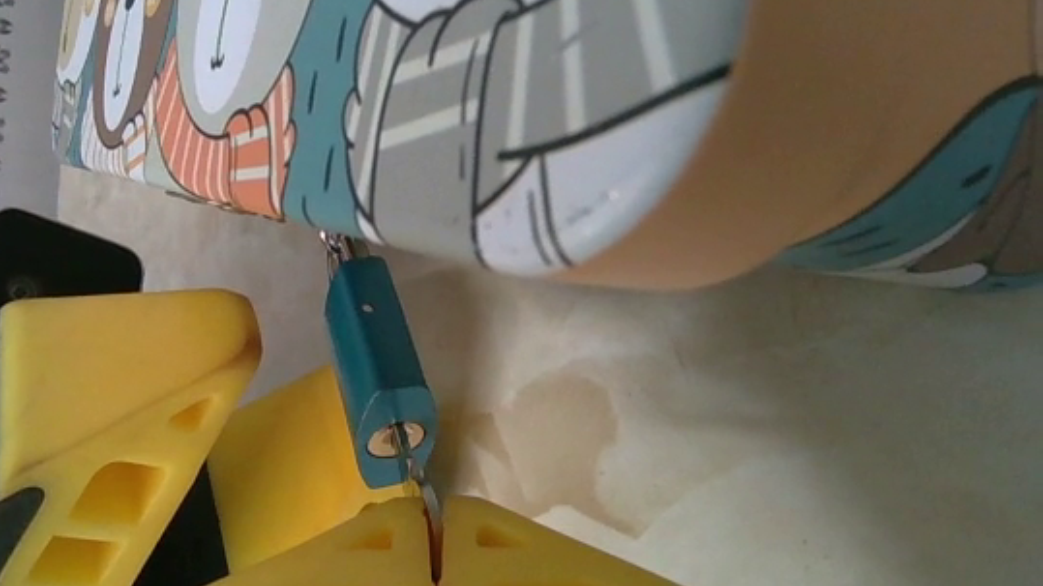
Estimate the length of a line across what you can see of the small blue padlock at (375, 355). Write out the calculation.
Physical span ≈ 1.2 cm
Edges: (336, 365), (413, 347)
Span in the image = √((413 - 336)² + (365 - 347)²) = 79 px
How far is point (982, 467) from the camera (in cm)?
8.5
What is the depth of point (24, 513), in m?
0.099
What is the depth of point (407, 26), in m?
0.053
